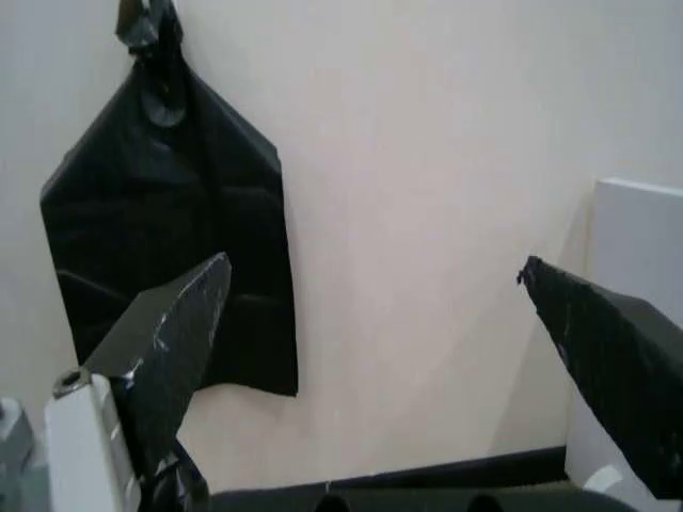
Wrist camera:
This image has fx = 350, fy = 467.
What's the distance from my viewpoint to pixel column 487, row 225? approximately 19.1 inches
distance from pixel column 618, row 155 to pixel column 449, row 147? approximately 9.3 inches
Give me the depth of pixel column 313, row 60. approximately 17.2 inches
How far away does pixel column 449, row 147 sit from the point where this was shot? approximately 18.2 inches
Would you say pixel column 433, row 75 sits under 8 inches away from the camera? Answer yes or no. no
